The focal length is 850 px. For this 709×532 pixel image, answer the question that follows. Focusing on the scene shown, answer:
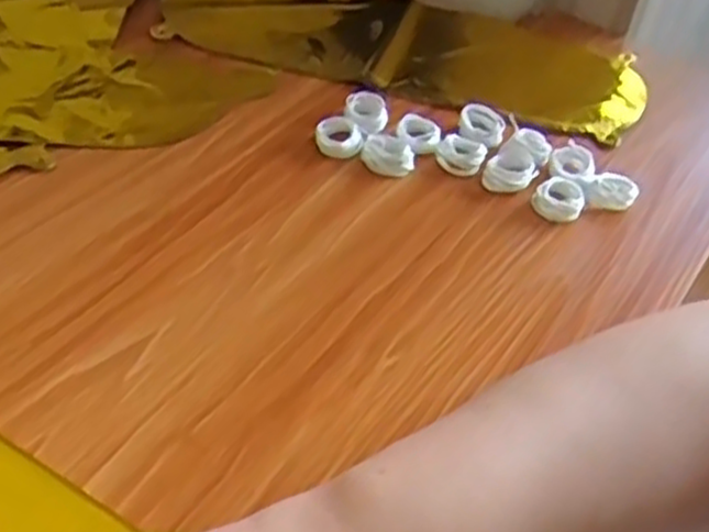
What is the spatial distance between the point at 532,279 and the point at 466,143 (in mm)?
111

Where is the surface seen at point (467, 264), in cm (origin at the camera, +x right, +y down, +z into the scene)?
(6.2, -0.1, 46.4)

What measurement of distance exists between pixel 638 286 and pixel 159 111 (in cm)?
31.5

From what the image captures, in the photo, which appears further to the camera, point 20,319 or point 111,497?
point 20,319

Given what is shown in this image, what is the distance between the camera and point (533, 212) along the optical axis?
1.641 feet

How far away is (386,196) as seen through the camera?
0.503 meters

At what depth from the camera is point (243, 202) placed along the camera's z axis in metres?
0.494

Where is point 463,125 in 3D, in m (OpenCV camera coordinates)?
(0.071, -0.092, 0.559)

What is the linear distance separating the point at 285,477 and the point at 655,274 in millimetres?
268

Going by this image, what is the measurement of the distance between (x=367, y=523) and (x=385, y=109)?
1.077ft

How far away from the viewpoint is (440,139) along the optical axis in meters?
0.538

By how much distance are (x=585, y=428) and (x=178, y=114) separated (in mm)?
336

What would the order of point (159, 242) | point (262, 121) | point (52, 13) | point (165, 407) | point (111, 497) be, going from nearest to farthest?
point (111, 497), point (165, 407), point (159, 242), point (262, 121), point (52, 13)

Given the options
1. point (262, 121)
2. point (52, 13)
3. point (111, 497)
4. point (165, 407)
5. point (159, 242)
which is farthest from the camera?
point (52, 13)

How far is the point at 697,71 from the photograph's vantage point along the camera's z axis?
647 mm

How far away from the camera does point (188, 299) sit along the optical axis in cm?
43.7

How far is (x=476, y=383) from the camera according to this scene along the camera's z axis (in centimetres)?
41.5

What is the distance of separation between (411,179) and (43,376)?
0.239 m

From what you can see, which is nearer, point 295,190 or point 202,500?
point 202,500

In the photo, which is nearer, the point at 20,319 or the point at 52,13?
the point at 20,319

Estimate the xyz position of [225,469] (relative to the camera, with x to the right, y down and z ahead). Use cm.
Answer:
(-5.5, 8.7, 36.6)

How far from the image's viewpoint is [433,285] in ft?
1.494

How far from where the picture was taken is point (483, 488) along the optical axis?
12.26 inches
